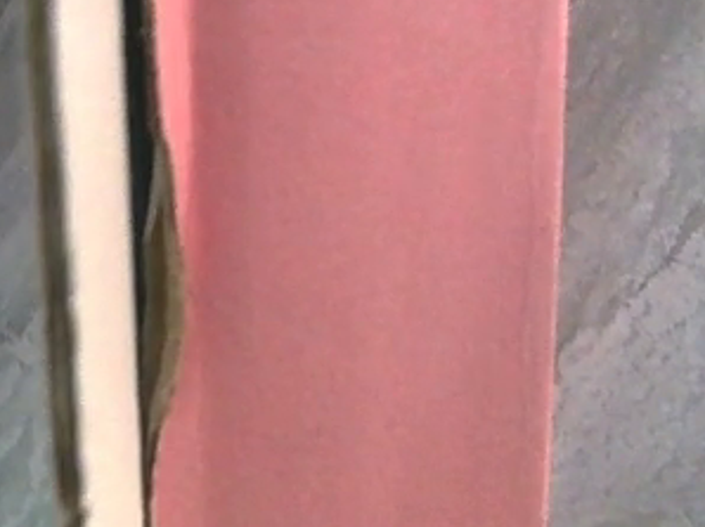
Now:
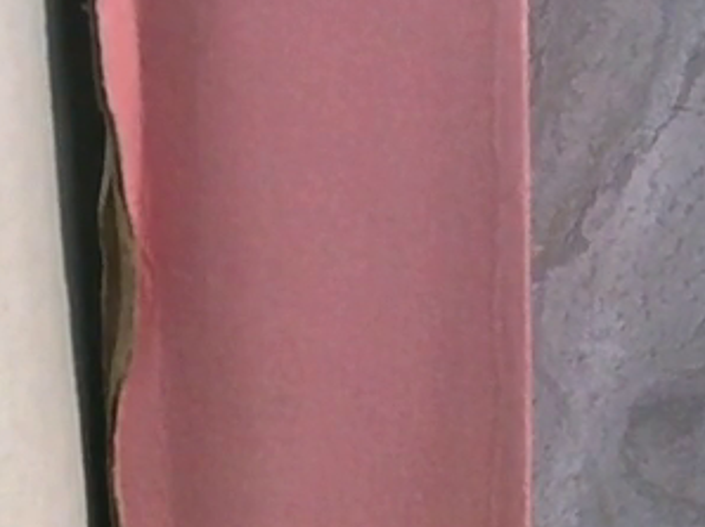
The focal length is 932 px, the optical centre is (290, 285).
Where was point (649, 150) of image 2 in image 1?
[635, 295]
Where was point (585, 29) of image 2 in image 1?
[592, 168]
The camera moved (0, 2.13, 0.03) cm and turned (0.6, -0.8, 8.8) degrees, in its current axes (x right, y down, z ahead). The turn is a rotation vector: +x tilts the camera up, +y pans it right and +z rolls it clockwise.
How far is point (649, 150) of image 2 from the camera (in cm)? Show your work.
Match in image 1: (635, 295)
Lens distortion: small
Without the rotation = (635, 295) rotated by (-0.6, 0.8, -8.8) degrees = (648, 251)
Parallax in y = 251 − 150 = 101 px
Pixels from centre = 251 − 285 = -34 px
Depth = (focal length × move down − pixels from centre × move ahead) / parallax = (932 × 2.13 − (-34) × 0.03) / 101 = (1985.16 − (-1.02)) / 101 = 1986.18 / 101 = 19.7 cm
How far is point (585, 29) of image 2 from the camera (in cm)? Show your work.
Match in image 1: (592, 168)
Lens distortion: small
Without the rotation = (592, 168) rotated by (-0.6, 0.8, -8.8) degrees = (585, 131)
Parallax in y = 131 − 29 = 102 px
Pixels from centre = 131 − 285 = -154 px
Depth = (focal length × move down − pixels from centre × move ahead) / parallax = (932 × 2.13 − (-154) × 0.03) / 102 = (1985.16 − (-4.62)) / 102 = 1989.78 / 102 = 19.5 cm
